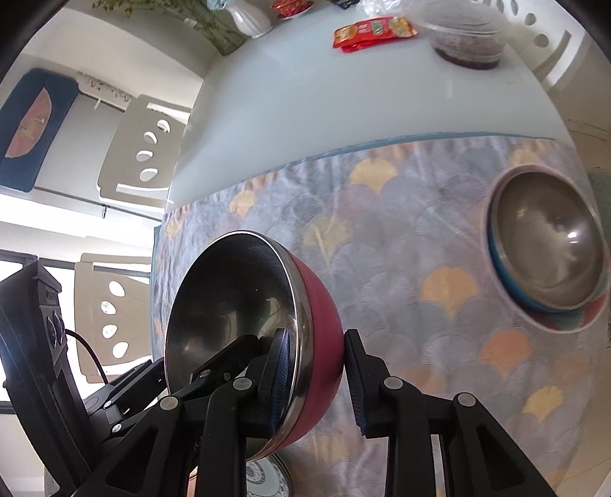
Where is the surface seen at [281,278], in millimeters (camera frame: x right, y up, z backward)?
(-15, -18, -148)

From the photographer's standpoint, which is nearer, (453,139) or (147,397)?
(147,397)

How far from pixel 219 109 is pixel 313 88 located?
0.767ft

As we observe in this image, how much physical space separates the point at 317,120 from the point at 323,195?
12.8cm

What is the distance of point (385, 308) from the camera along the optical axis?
222 millimetres

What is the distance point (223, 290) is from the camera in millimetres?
155

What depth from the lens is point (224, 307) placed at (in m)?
0.157

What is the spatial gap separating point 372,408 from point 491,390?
0.198m

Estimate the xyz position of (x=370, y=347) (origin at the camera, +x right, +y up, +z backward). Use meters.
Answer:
(0.064, -0.097, -0.221)

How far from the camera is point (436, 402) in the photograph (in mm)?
62

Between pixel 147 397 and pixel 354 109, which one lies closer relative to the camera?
pixel 147 397

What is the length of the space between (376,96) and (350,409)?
391 mm

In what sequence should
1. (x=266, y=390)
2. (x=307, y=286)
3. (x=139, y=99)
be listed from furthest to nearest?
(x=139, y=99) → (x=307, y=286) → (x=266, y=390)

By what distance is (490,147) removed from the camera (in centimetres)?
19.0

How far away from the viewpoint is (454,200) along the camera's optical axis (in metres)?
0.206

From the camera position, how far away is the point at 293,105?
1.130ft

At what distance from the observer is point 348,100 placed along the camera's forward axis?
299 mm

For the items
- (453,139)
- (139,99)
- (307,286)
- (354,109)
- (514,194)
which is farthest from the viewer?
(139,99)

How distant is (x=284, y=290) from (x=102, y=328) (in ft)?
1.994

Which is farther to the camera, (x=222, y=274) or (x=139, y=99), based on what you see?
(x=139, y=99)

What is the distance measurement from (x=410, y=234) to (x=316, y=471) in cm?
31.1

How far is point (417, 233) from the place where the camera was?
220 mm

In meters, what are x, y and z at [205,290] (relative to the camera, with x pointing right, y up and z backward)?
(-0.067, -0.027, -0.152)
